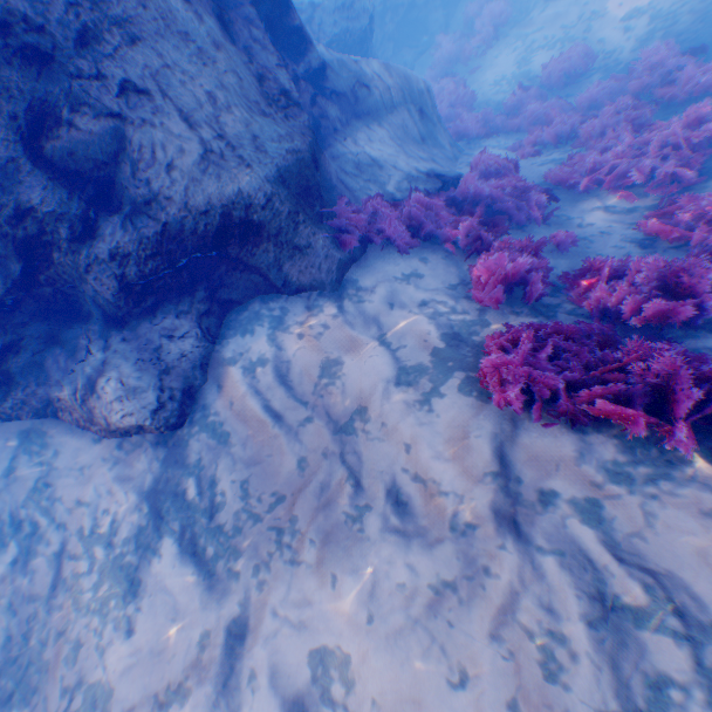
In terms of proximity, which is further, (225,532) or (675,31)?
(675,31)

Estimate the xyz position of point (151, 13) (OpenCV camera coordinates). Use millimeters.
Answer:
(-2288, -3841, 4177)

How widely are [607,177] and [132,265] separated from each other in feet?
24.8

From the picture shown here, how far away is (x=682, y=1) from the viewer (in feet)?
30.5

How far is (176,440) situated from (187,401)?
550mm

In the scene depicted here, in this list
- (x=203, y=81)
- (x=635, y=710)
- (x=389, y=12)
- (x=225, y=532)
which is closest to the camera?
(x=635, y=710)

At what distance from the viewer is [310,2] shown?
36.9ft

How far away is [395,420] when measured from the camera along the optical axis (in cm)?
407

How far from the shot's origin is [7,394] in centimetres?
506

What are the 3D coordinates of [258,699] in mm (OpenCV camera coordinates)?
(-797, 2805, 3094)

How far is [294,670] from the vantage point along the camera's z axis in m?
3.11

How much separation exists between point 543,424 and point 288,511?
2698mm

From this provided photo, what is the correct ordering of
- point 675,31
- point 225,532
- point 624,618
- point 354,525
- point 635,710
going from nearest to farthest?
point 635,710, point 624,618, point 354,525, point 225,532, point 675,31

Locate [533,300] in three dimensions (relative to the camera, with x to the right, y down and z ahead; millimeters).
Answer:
(2305, -724, 4841)

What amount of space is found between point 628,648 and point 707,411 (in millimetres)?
1755

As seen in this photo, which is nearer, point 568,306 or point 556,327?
point 556,327

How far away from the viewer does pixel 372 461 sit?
3.90 meters

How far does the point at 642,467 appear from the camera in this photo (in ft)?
9.82

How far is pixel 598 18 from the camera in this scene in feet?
35.7

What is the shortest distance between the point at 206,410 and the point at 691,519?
202 inches

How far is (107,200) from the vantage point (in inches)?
186

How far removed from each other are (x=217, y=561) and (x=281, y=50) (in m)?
8.22

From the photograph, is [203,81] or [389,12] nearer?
[203,81]
